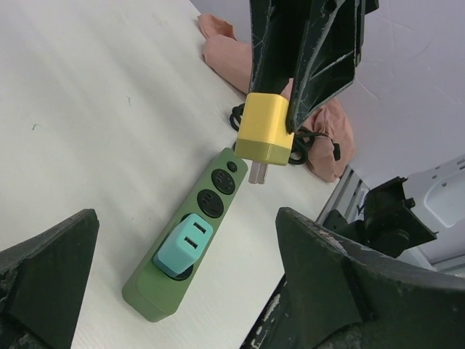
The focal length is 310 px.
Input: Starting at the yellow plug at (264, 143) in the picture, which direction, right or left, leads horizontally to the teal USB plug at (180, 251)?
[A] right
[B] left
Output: [B]
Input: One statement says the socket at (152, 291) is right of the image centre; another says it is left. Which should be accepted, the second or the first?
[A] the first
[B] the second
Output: [B]
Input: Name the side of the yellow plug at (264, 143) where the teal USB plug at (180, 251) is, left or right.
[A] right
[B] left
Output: [B]
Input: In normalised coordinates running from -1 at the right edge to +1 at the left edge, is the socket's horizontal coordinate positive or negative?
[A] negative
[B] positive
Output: [B]
